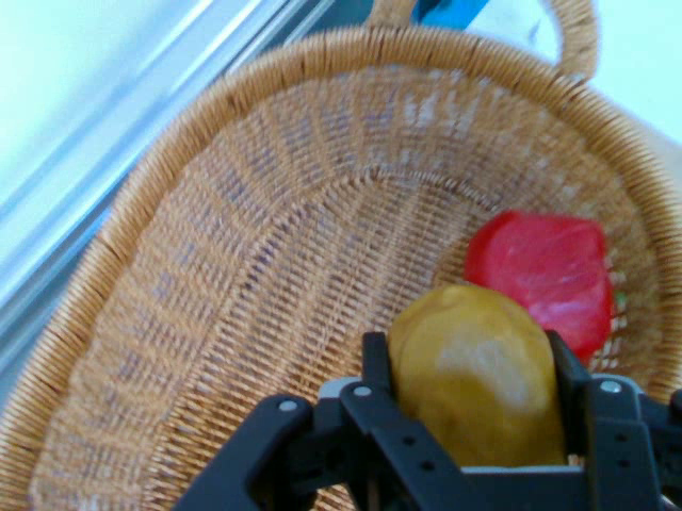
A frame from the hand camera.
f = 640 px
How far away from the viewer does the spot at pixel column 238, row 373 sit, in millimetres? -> 337
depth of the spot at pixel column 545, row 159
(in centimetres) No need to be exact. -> 33
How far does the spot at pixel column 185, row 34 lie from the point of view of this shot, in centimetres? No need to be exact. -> 46
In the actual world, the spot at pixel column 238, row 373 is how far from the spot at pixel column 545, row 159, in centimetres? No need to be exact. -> 19
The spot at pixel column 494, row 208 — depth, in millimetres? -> 350
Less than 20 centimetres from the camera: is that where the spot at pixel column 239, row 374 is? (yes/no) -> no
